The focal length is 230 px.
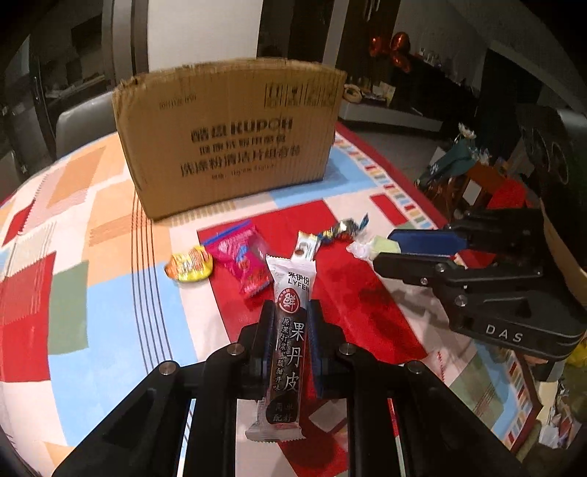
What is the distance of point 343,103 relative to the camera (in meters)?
1.848

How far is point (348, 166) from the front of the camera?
0.343m

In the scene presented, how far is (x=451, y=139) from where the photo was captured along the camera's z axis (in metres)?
2.896

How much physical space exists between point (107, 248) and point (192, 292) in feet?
0.426

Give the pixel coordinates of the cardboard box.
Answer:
(229, 141)

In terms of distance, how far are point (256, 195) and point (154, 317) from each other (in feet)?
0.603

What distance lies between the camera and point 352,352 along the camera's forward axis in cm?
7.5

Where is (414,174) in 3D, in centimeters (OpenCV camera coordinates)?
(119.9, -73.3, 187.2)

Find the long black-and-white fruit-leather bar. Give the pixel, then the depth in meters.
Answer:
[290, 341], 0.104 meters

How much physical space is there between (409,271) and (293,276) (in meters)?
0.069

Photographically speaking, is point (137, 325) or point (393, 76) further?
point (393, 76)

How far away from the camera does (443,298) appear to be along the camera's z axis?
0.094m

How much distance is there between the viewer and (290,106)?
0.191 metres

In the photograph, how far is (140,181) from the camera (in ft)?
0.585

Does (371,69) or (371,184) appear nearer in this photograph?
(371,184)

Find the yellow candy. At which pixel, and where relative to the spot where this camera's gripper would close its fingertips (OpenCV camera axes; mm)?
[190, 265], offset (-89, -21, 55)

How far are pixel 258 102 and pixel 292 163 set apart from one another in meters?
0.091

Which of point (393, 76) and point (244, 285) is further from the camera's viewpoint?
point (393, 76)

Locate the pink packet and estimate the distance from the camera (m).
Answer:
(242,261), 0.183 m

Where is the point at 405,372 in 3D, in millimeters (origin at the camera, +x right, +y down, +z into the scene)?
(41, 44, 64)

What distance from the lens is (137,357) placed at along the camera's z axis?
5.60 inches
